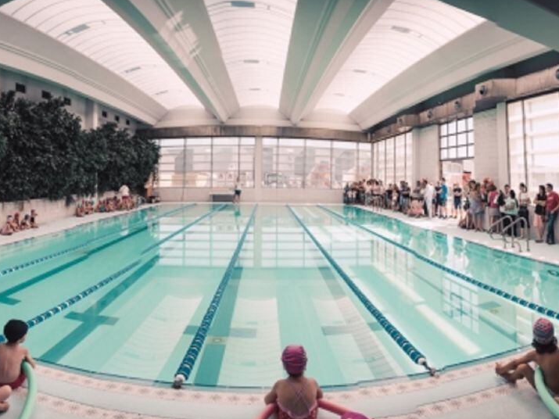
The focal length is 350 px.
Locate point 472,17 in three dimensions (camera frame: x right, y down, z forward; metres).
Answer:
(3.89, -3.90, 7.60)

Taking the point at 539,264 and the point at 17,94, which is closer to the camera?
the point at 539,264

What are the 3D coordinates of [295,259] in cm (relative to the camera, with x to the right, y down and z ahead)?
(25, 89, 616)

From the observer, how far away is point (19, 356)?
1.94m

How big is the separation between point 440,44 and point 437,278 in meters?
6.68

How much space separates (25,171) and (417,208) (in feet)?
39.6

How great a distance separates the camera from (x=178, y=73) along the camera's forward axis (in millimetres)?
9265

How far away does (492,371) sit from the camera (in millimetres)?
2410

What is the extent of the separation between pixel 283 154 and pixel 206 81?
898cm

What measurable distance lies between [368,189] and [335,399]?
15771 mm

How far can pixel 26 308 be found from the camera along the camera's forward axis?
364 centimetres

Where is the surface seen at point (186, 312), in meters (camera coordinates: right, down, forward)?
(-1.02, 1.12, 3.70)

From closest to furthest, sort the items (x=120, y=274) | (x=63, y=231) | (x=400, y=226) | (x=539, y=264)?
(x=120, y=274) < (x=539, y=264) < (x=63, y=231) < (x=400, y=226)

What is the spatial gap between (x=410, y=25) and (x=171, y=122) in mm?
13102

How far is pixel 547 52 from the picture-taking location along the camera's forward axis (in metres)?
8.13

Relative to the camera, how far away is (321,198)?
19996 millimetres

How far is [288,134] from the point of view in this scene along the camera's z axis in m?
18.5

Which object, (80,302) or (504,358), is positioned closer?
(504,358)

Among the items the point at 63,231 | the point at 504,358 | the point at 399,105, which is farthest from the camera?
the point at 399,105

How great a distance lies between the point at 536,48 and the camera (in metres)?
7.48

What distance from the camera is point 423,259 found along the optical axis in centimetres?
624

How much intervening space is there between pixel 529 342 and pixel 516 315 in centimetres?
77

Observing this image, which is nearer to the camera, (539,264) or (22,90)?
(539,264)
